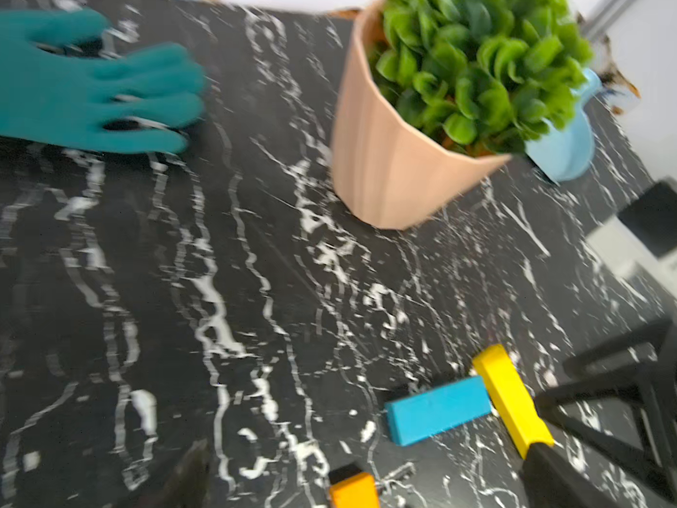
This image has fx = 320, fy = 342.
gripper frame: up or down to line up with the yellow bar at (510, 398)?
down
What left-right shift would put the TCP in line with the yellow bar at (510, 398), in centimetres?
12.1 centimetres to the right
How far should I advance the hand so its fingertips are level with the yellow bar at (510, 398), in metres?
0.143 metres
